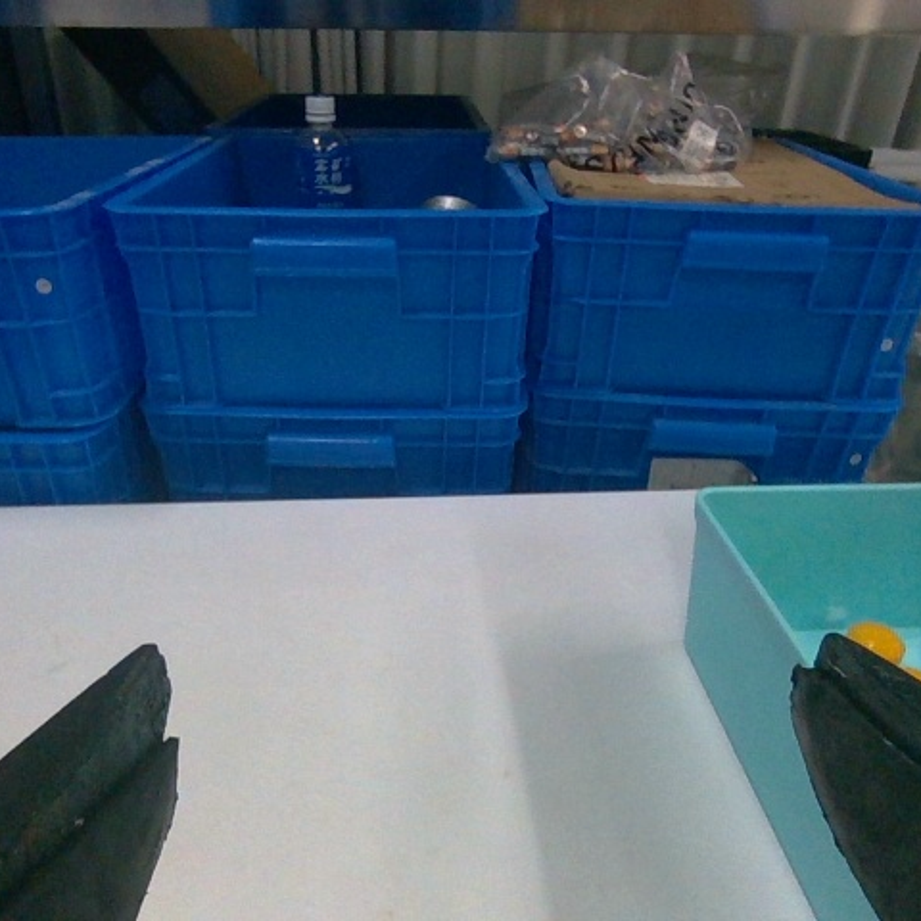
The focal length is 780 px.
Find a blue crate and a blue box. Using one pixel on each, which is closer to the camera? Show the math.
Blue crate: pixel (388, 302), depth: about 56.9 cm
Blue box: pixel (793, 565), depth: about 44.2 cm
Depths: 44.2 < 56.9
Closer: blue box
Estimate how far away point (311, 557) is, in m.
0.533
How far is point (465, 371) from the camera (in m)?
0.603
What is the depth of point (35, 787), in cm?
7.5
